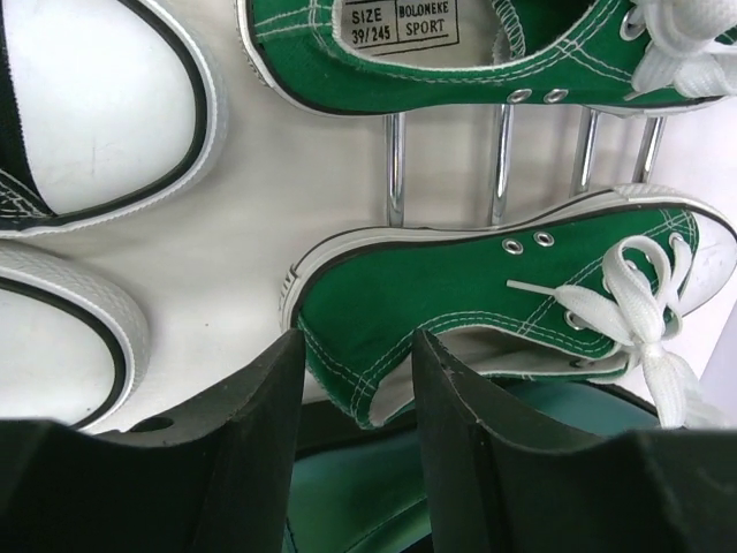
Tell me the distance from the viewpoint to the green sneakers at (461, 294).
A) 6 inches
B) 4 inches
A
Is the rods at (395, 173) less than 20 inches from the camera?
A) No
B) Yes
B
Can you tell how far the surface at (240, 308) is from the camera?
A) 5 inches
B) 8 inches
B
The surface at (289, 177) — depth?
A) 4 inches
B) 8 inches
B
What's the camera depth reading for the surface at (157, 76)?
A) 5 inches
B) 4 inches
A
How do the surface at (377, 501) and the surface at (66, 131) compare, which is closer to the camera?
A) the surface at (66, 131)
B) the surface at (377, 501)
A
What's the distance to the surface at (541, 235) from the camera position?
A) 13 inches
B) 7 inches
B
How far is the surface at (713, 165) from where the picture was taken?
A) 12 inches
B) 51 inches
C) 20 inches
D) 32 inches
A
